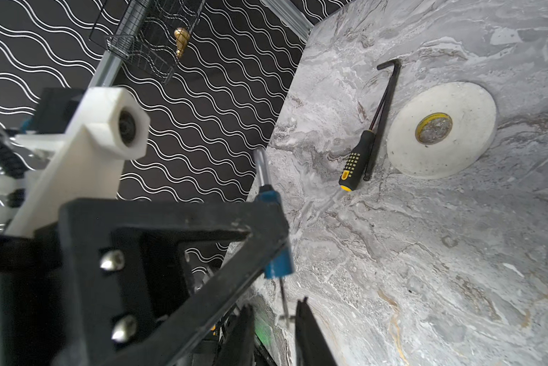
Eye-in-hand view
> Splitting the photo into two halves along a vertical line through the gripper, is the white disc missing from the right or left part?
left
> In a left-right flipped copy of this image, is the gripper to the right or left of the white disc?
right
